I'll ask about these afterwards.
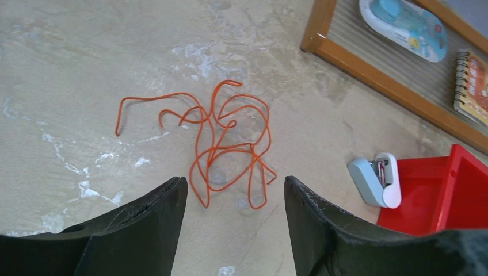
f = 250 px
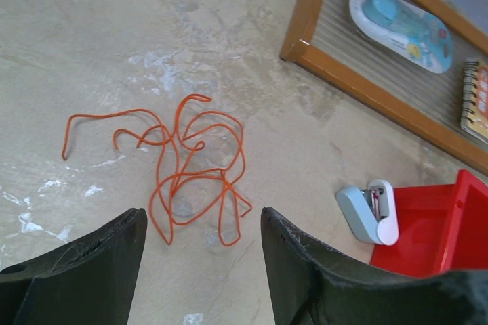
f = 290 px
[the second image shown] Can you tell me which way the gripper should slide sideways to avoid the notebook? left
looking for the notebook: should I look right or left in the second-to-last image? right
